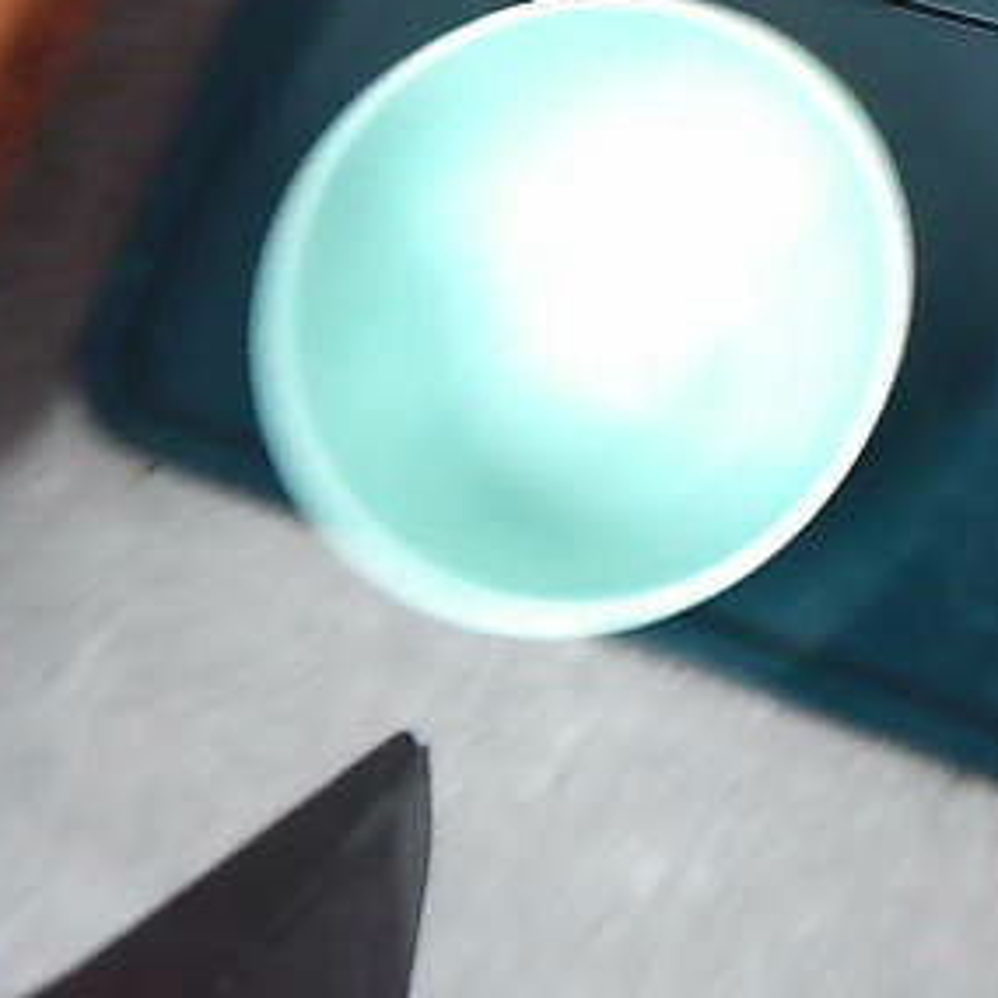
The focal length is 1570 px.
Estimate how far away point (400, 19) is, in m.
0.374
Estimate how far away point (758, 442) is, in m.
0.319
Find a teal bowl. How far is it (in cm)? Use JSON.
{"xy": [583, 302], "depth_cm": 34.4}
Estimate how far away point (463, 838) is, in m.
0.326
